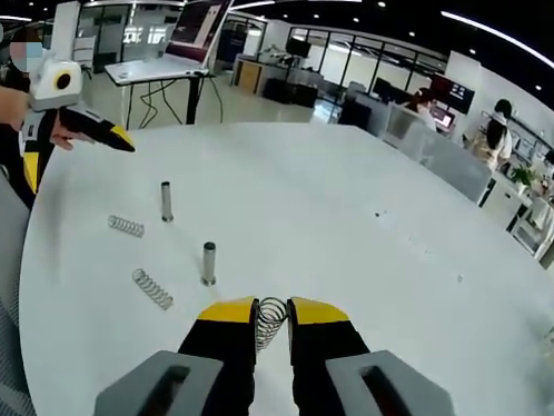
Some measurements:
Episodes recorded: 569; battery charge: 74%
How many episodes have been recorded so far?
569 episodes
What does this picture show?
A gripper with yellow-tipped fingers holds a metal spring over a white table with two more springs and two upright metal pins, in an office with people working in the background.
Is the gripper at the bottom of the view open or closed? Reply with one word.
Closed
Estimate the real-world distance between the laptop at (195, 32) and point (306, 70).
193.9 inches
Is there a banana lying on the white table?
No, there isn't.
